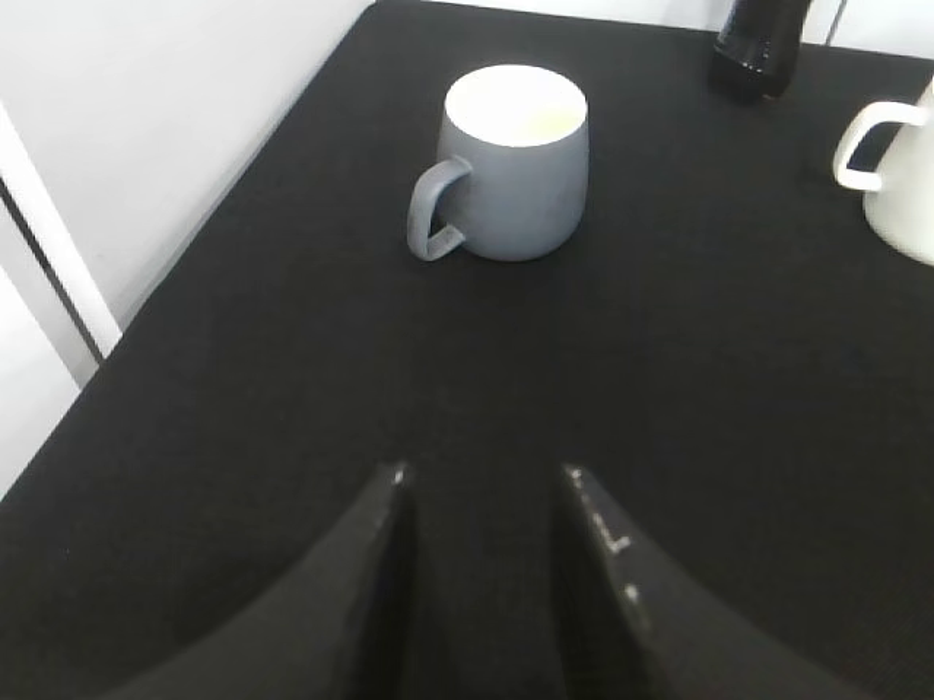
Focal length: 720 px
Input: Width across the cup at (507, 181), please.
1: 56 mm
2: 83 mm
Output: 2: 83 mm
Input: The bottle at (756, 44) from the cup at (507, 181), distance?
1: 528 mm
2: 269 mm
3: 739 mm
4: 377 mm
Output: 2: 269 mm
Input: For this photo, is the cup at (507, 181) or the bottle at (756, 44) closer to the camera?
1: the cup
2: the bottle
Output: 1: the cup
